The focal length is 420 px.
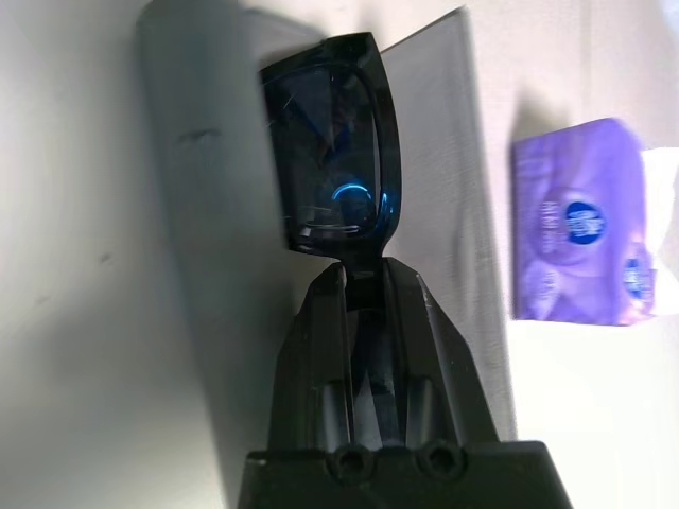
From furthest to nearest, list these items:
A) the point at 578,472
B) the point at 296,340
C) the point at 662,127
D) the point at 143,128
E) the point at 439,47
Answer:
the point at 662,127
the point at 578,472
the point at 439,47
the point at 143,128
the point at 296,340

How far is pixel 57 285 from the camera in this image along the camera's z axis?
0.105 meters

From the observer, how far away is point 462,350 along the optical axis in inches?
3.56

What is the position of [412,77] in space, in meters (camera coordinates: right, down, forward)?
(0.030, -0.068, 0.161)

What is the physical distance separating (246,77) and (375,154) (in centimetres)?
4.1

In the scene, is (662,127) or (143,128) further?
(662,127)

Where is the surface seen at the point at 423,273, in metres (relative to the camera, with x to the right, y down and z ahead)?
(0.035, 0.007, 0.164)

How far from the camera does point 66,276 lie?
4.19 inches

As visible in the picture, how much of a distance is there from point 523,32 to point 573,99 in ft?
0.338

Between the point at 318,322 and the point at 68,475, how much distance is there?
7.5cm

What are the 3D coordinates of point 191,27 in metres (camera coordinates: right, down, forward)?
(-0.037, -0.059, 0.107)

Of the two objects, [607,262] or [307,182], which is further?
[607,262]

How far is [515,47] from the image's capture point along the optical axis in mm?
299

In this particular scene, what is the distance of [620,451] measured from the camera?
1.330ft

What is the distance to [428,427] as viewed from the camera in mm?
77

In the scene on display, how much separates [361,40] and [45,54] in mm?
85

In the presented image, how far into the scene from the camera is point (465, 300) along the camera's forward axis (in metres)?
0.152

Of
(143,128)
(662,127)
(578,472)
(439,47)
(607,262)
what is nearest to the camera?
(143,128)

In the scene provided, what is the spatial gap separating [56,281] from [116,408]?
3.8 cm

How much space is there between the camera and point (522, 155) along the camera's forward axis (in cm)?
27.2

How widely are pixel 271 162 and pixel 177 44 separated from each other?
0.039 meters

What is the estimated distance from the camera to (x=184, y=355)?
126mm

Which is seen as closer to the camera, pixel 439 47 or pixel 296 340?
pixel 296 340
